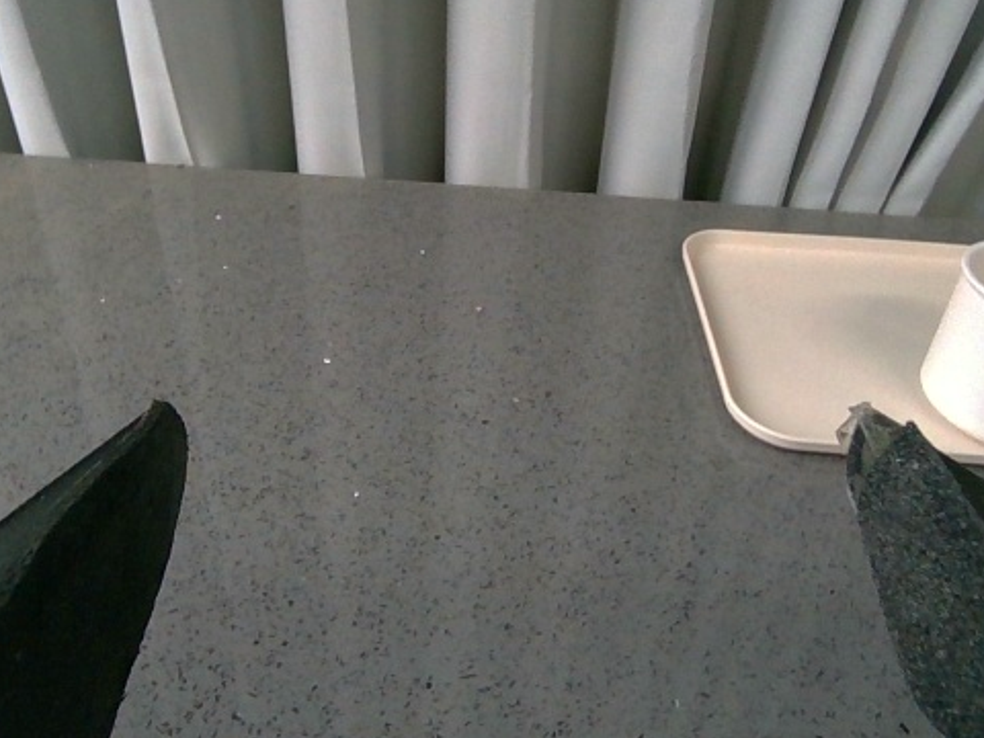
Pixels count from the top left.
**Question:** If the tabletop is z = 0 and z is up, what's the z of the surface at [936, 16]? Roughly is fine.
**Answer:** approximately 162 mm

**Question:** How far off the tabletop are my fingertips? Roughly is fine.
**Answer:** approximately 235 mm

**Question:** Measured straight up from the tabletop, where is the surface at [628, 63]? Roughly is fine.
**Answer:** approximately 111 mm

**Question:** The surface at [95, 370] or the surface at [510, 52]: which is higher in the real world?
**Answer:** the surface at [510, 52]

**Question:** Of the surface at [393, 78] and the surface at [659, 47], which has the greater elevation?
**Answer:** the surface at [659, 47]

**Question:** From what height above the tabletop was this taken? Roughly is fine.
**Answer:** approximately 305 mm

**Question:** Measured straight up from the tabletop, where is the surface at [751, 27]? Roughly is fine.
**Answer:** approximately 139 mm

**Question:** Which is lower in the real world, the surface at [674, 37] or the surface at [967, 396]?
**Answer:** the surface at [967, 396]

